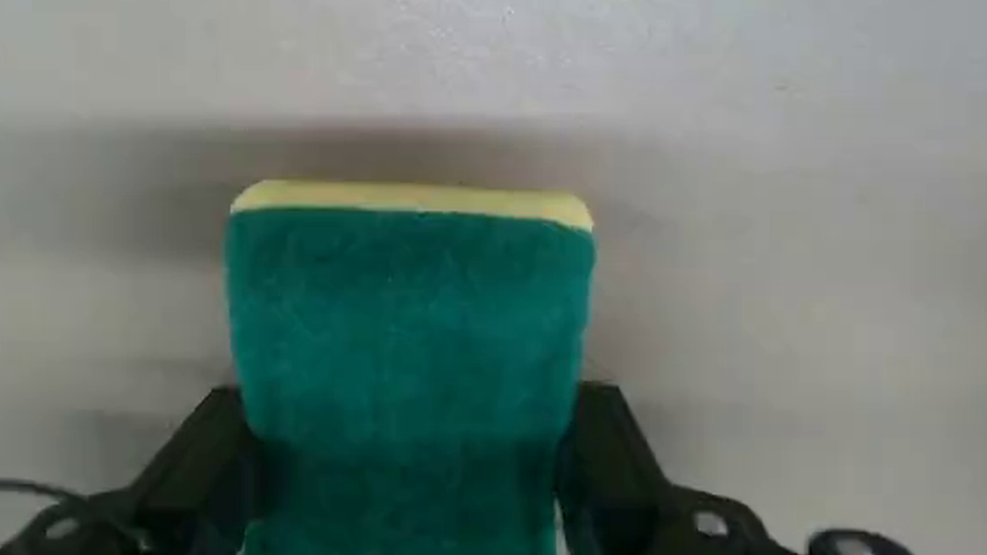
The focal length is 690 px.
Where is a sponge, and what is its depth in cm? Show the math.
Position in the image: (408, 316)
Endpoints: (243, 394), (573, 394)
Span in pixels = 573 − 243 = 330 px
Physical span ≈ 6.0 cm
Depth = focal length × physical span / span in pixels = 690 × 6.0 / 330 = 12.5 cm
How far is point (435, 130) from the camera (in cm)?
14.5
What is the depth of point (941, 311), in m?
0.155
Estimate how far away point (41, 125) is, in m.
0.142
